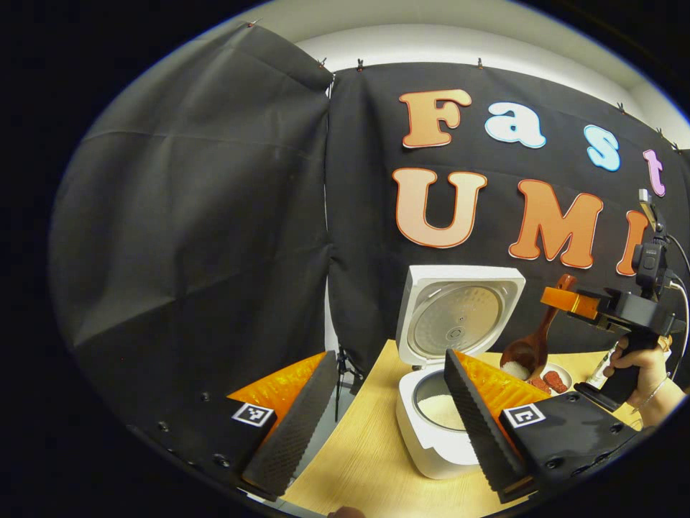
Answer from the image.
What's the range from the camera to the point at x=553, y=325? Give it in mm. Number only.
578
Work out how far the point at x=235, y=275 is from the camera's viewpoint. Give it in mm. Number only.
578
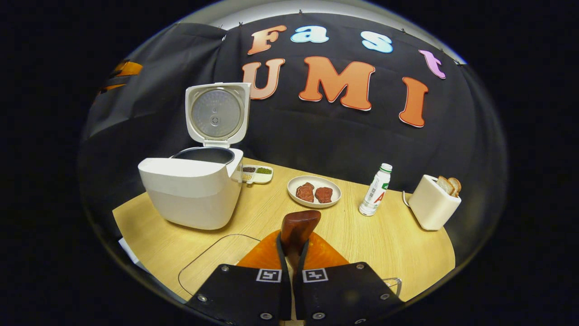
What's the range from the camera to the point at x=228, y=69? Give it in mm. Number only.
752
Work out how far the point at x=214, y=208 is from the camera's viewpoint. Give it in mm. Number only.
249
